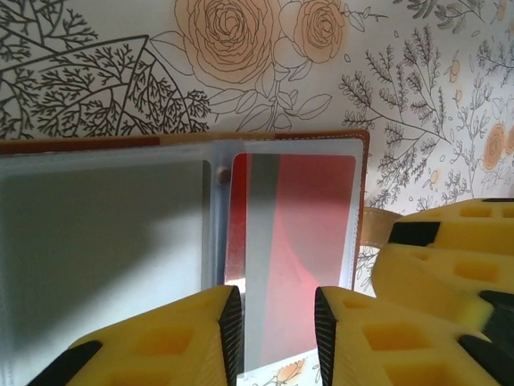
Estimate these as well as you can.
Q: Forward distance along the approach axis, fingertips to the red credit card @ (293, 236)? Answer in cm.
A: The red credit card @ (293, 236) is 4.4 cm ahead.
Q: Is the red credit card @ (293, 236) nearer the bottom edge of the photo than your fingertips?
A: No.
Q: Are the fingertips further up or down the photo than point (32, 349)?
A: The fingertips are further up in the photo.
